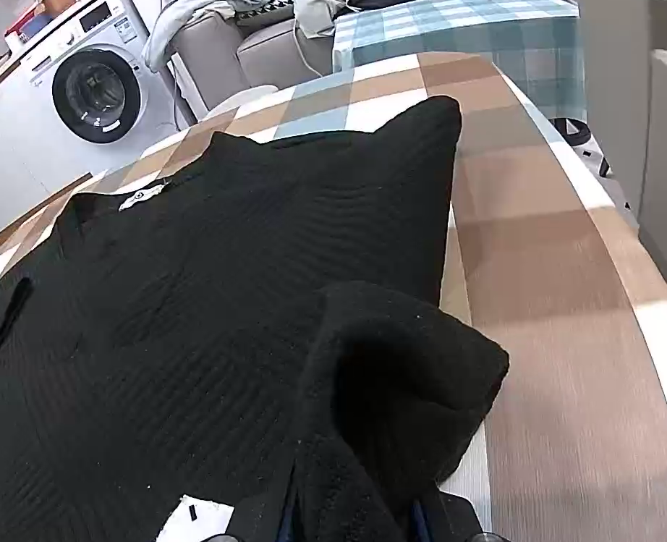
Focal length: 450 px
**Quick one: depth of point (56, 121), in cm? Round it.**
182

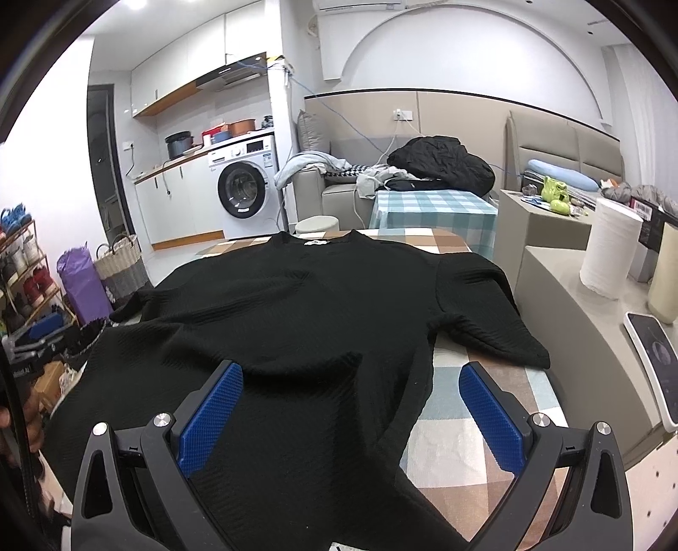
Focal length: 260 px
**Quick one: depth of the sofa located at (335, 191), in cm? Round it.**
171

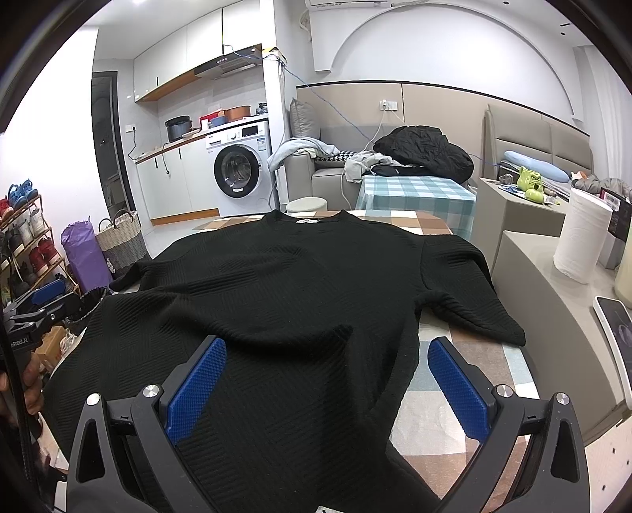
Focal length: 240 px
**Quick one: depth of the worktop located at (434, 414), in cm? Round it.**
16

